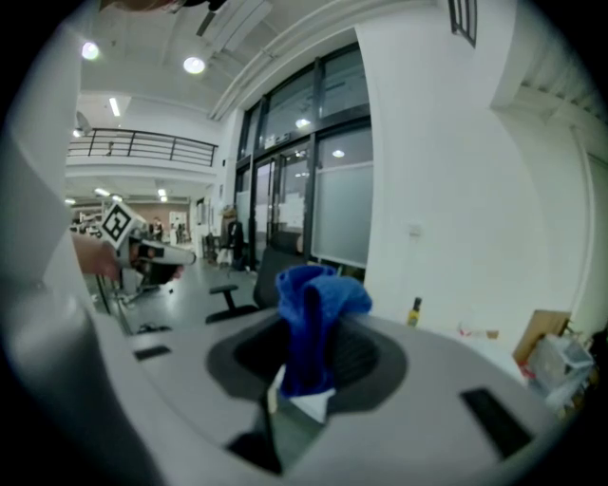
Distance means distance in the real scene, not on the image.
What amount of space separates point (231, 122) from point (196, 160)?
1.608 meters

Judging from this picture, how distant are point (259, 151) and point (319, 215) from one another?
6.786ft

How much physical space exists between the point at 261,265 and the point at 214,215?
343.4cm

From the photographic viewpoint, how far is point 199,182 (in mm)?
3667

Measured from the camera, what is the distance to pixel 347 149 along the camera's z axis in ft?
5.546

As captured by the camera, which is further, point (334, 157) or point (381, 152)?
point (334, 157)

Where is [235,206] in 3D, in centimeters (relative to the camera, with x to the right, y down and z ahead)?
(-192.3, -81.4, 351.4)

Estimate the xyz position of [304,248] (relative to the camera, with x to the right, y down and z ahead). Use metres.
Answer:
(-0.048, 0.162, 2.082)

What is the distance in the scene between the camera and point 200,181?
3.637 meters

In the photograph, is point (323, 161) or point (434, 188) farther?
point (323, 161)

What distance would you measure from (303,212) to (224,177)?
9.285ft

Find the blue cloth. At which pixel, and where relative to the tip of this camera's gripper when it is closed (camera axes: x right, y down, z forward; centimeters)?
(313, 318), offset (1.1, 0.4, -1.4)

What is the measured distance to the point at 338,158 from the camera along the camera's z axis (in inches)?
70.02

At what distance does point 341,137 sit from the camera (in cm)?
172.9

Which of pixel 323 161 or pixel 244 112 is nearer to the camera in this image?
pixel 323 161

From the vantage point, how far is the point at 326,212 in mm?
1950

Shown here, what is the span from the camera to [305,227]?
2.058m

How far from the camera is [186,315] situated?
54.01 inches
